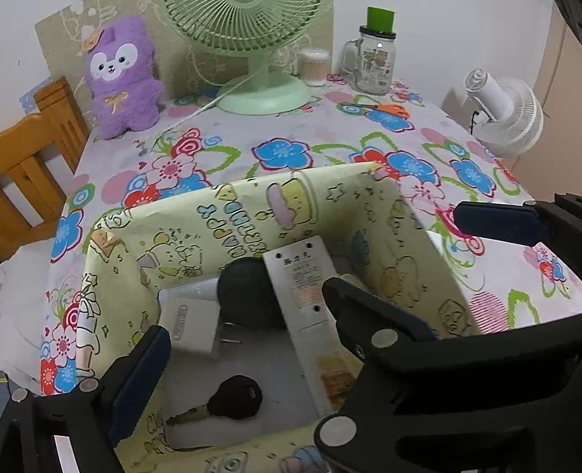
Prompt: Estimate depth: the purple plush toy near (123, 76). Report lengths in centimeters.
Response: 32.8

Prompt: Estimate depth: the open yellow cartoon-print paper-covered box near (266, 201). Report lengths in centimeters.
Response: 17.4

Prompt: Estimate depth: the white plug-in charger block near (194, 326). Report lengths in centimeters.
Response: 17.1

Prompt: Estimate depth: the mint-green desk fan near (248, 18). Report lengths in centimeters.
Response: 26.1

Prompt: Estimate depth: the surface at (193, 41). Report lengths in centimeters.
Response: 28.8

